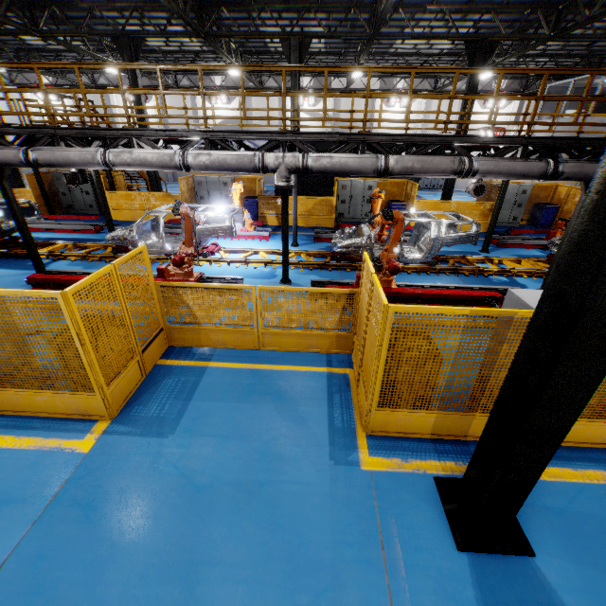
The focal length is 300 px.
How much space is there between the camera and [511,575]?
125 inches

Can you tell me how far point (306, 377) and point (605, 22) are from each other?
2179 centimetres

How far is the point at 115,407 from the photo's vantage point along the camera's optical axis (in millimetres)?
4898

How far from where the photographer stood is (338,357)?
6.33 meters

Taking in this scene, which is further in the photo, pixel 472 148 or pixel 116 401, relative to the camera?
pixel 472 148

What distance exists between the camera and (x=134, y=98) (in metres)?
14.7

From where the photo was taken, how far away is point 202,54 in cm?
2075

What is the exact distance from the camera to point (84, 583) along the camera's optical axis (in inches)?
120

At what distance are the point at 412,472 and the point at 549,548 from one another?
5.01 feet

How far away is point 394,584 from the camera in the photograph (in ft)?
10.1

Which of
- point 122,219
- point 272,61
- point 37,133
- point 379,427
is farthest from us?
point 272,61

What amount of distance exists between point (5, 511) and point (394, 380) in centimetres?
520

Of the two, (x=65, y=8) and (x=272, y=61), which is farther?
(x=272, y=61)

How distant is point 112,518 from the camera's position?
11.7 ft

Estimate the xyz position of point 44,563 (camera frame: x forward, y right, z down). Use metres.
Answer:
(3.18, -2.71, 2.73)

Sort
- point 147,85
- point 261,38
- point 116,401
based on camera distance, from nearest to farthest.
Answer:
1. point 116,401
2. point 261,38
3. point 147,85

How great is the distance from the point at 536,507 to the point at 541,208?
58.4ft

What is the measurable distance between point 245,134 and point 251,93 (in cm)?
91

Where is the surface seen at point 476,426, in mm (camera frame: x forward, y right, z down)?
(4496, 2578, 1834)

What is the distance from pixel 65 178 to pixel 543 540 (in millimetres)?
16876

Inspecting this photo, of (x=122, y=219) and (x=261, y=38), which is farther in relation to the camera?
(x=122, y=219)

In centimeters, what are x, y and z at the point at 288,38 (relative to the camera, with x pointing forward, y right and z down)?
(1344, -65, -1174)

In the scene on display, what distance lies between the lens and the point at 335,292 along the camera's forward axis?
577 cm
